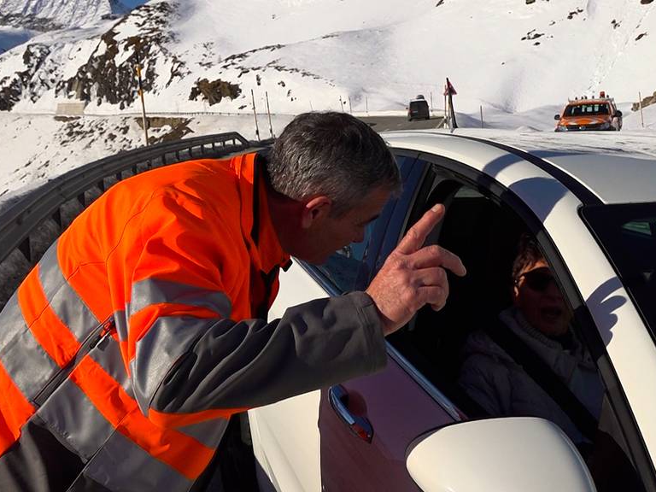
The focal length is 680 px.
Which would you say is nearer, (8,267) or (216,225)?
(216,225)

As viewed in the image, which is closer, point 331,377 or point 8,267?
point 331,377

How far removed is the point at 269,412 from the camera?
8.31 feet

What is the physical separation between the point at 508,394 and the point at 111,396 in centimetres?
104

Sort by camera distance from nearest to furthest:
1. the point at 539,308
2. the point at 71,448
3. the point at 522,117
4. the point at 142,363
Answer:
the point at 142,363 < the point at 71,448 < the point at 539,308 < the point at 522,117

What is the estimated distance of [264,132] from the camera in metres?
44.4

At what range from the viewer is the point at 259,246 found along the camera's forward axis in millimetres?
1711

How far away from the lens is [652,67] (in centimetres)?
4980

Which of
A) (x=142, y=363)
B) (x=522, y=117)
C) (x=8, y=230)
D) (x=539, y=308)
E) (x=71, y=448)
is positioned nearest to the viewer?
(x=142, y=363)

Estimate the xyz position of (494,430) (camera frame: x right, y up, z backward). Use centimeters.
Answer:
(33, -37, -133)

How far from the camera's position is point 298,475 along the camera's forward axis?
88.7 inches

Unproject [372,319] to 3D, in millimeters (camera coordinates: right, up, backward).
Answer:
(91, -147, -1362)

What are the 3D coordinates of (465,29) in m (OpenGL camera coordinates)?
(14.21, 22.45, -69.67)

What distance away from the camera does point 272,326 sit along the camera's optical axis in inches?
52.5

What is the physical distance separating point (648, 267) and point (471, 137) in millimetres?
1052

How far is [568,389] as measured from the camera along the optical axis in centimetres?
183

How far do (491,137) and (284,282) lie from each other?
1028mm

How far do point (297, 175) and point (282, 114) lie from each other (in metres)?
51.3

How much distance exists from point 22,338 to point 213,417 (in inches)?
23.1

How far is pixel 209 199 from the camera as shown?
5.04 feet

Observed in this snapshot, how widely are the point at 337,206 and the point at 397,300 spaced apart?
378mm

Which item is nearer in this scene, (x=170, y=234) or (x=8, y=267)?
(x=170, y=234)

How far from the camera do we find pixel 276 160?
5.62ft
